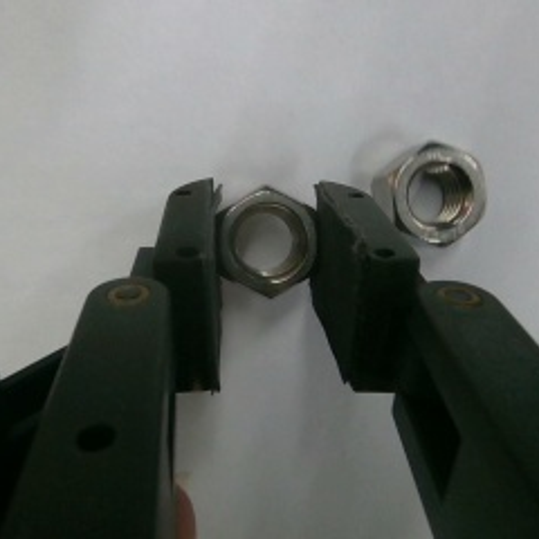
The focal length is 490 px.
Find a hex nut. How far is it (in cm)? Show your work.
Pixel: (268, 281)
Opposite edges: (267, 187), (267, 295)
Span in the image = 295 - 187 = 108 px
True span ≈ 2.1 cm
Distance = focal length × true span / span in the image = 490 × 2.1 / 108 = 9.5 cm
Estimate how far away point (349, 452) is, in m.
0.122
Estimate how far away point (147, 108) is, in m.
0.114
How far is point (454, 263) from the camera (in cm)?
12.1
